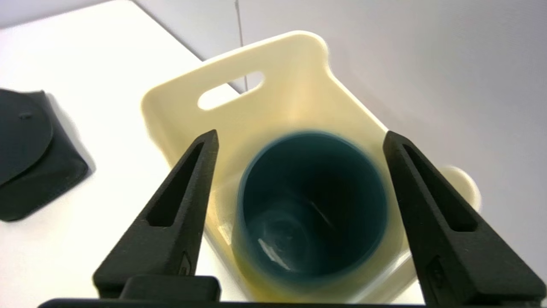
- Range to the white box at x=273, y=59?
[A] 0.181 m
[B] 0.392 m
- A
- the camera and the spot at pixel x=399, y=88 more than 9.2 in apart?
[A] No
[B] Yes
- A
